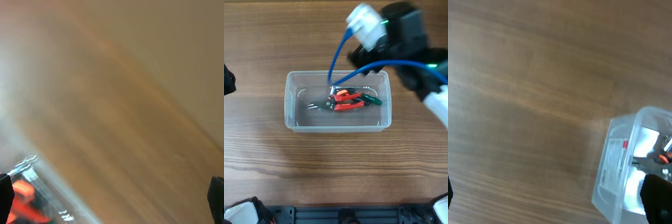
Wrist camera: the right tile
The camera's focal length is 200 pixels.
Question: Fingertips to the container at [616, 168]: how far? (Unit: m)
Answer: about 0.226 metres

